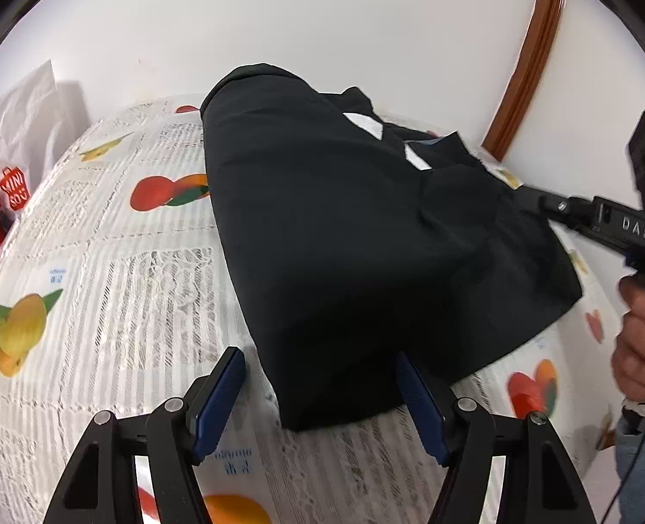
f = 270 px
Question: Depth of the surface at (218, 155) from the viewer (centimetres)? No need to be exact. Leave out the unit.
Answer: 16

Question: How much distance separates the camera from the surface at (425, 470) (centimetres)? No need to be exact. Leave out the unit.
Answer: 10

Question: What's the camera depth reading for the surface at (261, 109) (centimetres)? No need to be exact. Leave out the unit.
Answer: 18

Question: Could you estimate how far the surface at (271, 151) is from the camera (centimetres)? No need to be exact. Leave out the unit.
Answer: 15

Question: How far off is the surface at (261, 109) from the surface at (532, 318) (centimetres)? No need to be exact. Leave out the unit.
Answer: 29

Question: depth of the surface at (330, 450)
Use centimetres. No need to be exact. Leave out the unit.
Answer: 11

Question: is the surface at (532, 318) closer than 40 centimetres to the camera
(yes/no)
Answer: Yes

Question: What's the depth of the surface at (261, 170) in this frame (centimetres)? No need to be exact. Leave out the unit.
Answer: 14

